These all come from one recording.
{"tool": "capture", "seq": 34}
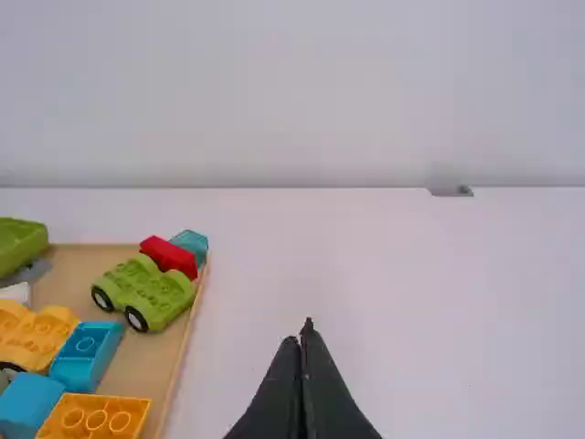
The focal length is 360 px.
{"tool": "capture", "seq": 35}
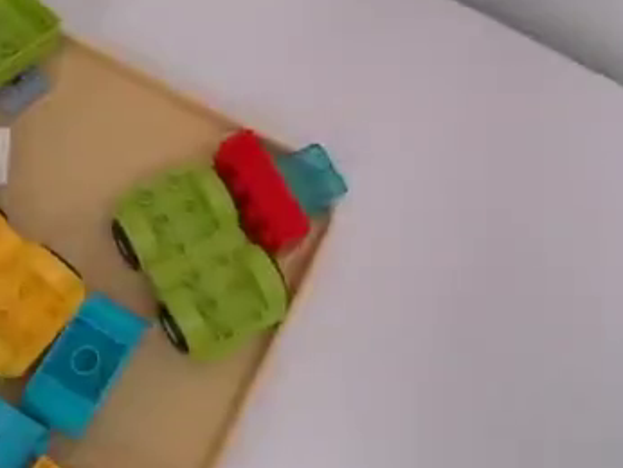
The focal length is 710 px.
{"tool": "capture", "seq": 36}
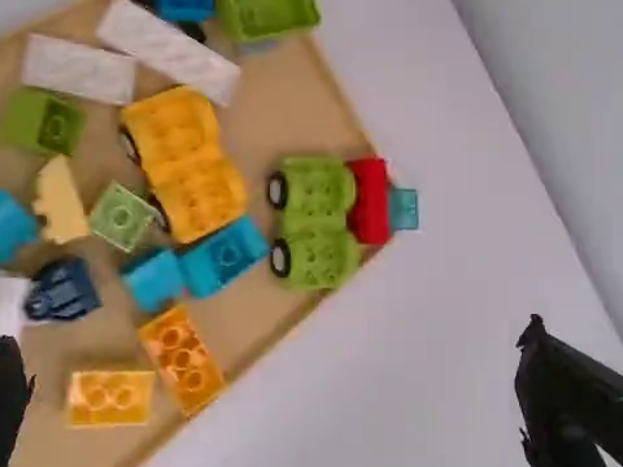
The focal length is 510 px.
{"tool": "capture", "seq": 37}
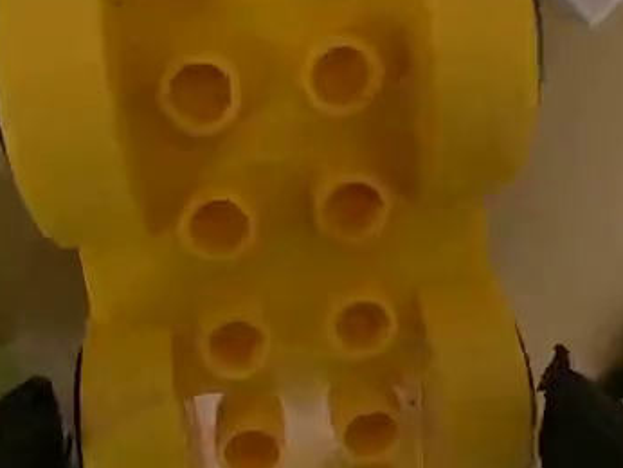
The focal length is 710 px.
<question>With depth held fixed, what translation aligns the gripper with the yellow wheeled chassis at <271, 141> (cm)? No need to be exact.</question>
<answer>0 centimeters to the left, then 4 centimeters up</answer>
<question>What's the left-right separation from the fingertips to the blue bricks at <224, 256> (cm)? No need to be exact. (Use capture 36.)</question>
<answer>3 centimeters to the left</answer>
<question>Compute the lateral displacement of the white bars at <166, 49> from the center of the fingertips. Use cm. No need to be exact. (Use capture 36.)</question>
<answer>7 centimeters to the left</answer>
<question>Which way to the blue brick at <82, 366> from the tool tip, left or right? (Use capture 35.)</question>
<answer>Left</answer>
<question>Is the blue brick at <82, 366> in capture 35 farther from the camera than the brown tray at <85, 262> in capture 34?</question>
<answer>No</answer>
